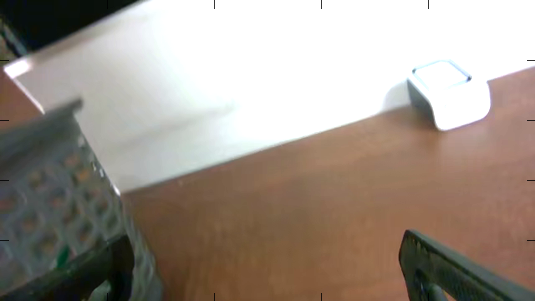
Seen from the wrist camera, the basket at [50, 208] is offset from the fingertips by 8 inches to the left.
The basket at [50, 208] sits 10 inches from the camera.
